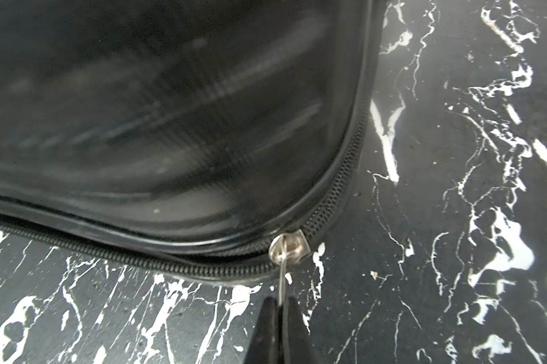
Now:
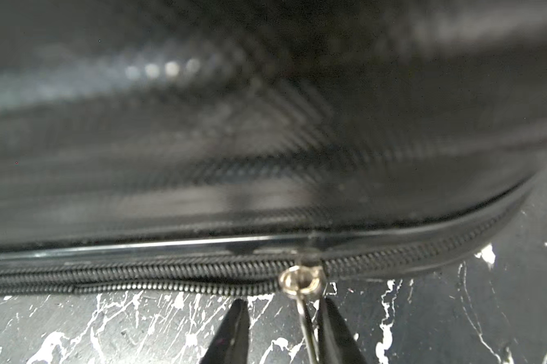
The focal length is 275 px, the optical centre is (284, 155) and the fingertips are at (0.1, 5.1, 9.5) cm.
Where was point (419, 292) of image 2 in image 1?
[344, 210]
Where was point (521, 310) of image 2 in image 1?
[417, 211]
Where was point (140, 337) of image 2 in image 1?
[111, 286]
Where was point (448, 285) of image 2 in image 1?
[365, 202]
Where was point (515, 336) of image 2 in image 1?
[413, 230]
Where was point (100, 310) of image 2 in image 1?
[70, 271]
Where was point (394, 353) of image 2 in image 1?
[327, 257]
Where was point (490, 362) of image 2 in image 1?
[396, 250]
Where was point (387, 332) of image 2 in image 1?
[321, 245]
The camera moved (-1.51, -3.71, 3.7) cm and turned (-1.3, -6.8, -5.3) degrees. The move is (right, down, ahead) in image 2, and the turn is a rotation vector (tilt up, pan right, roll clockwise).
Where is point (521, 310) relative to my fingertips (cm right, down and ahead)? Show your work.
In image 1: (417, 211)
Lens distortion: small
Without the rotation = (417, 211) rotated by (1.3, 6.8, 5.3) degrees = (453, 222)
Parallax in y = 222 - 310 = -88 px
Pixels from centre = 222 - 155 = 67 px
Depth = (focal length * move down - pixels from centre * move ahead) / parallax = (275 * (-3.71) - 67 * 3.7) / (-88) = (-1020.25 - 247.9) / (-88) = -1268.15 / (-88) = 14.4 cm
Right of the camera ≈ 12.5 cm
Down from the camera ≈ 7.6 cm
Offset = (right, down, depth) - fingertips = (12.5, 7.6, 14.4) - (0.1, 5.1, 9.5) = (12.4, 2.5, 4.9) cm
Would closing now pinch that exact spot? no
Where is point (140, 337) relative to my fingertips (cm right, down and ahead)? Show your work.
In image 1: (111, 286)
Lens distortion: small
Without the rotation = (111, 286) rotated by (1.3, 6.8, 5.3) degrees = (145, 256)
Parallax in y = 256 - 337 = -81 px
Pixels from centre = 256 - 155 = 101 px
Depth = (focal length * move down - pixels from centre * move ahead) / parallax = (275 * (-3.71) - 101 * 3.7) / (-81) = (-1020.25 - 373.7) / (-81) = -1393.95 / (-81) = 17.2 cm
Right of the camera ≈ -9.0 cm
Down from the camera ≈ 10.7 cm
Offset = (right, down, depth) - fingertips = (-9.0, 10.7, 17.2) - (0.1, 5.1, 9.5) = (-9.1, 5.6, 7.7) cm
Would closing now pinch that exact spot? no
